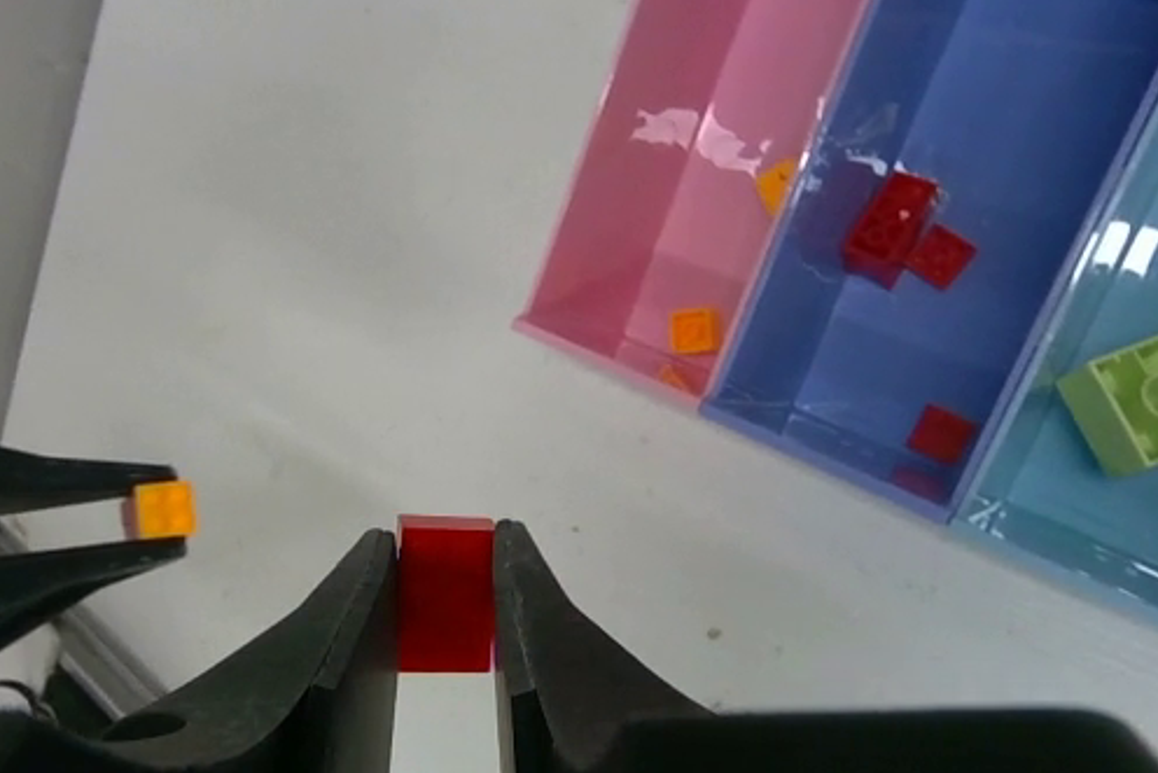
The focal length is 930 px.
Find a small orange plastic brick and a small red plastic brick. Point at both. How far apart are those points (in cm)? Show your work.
Small orange plastic brick: pixel (162, 507), depth ≈ 27.4 cm
Small red plastic brick: pixel (447, 601), depth ≈ 14.4 cm
Gap across the image ≈ 9.0 cm
Depth gap = 27.4 - 14.4 = 13.0 cm
Straight-line distance = √(gap across the image² + depth gap²) = √(9.0² + 13.0²) = 15.8 cm
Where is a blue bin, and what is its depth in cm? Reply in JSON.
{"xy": [1028, 17], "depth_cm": 28.6}
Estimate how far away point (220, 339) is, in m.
0.523
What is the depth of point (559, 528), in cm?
39.0
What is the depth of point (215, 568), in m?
0.524
